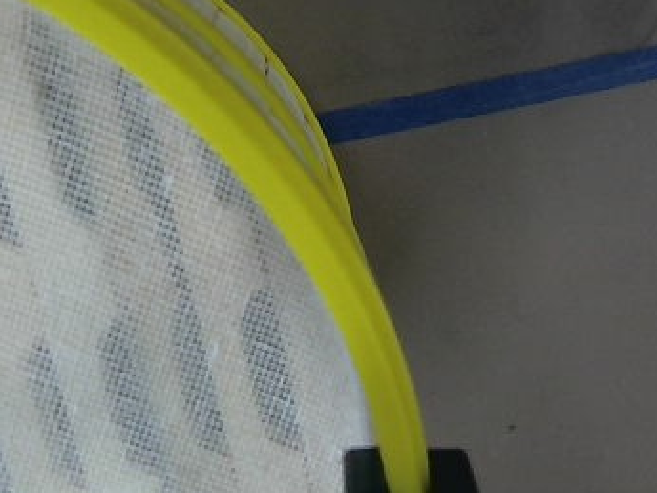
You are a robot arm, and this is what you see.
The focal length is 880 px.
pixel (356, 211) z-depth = 25.9 centimeters
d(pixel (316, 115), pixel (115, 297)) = 9.8 centimeters
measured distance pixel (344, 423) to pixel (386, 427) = 3.3 centimeters
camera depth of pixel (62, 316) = 17.1 centimeters
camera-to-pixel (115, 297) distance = 17.0 centimeters
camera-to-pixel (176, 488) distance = 18.5 centimeters
